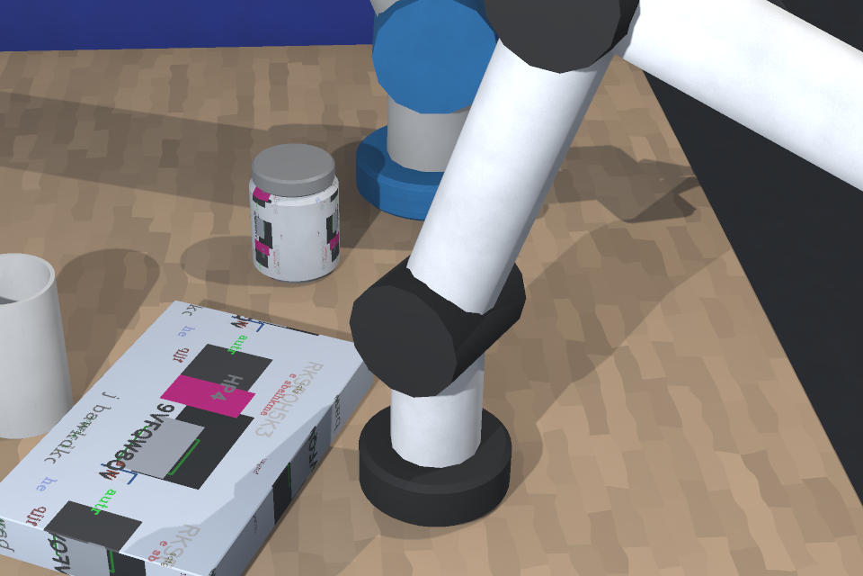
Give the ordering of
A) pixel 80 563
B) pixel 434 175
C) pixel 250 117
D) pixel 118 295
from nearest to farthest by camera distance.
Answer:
pixel 80 563, pixel 118 295, pixel 434 175, pixel 250 117

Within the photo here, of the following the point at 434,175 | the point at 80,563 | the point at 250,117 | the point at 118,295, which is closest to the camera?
the point at 80,563

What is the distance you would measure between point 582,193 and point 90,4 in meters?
0.571

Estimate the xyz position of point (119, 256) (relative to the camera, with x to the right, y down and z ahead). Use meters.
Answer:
(-0.256, -0.025, 1.195)

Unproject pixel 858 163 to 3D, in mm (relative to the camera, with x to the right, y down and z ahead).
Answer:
(203, -59, 694)

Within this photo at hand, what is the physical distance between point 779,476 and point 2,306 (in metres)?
0.524

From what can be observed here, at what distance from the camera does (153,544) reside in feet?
2.835

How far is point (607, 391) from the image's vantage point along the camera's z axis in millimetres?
1054

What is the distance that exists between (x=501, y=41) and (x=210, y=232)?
52.9 cm

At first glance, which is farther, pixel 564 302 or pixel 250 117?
pixel 250 117

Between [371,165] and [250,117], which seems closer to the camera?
[371,165]

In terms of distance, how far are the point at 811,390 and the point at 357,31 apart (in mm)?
1354

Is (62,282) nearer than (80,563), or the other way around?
(80,563)

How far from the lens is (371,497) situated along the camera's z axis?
0.939 metres

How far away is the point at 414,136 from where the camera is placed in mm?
1239

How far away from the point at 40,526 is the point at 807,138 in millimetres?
500

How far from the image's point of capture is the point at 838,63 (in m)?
0.690

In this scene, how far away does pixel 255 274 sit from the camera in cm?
117.6

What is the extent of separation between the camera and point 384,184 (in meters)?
1.244

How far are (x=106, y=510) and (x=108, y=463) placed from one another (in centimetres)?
4.5

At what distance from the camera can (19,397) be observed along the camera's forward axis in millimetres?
978

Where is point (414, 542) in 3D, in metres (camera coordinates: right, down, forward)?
(-0.010, 0.160, 0.919)

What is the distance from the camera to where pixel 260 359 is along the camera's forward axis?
1.023 metres
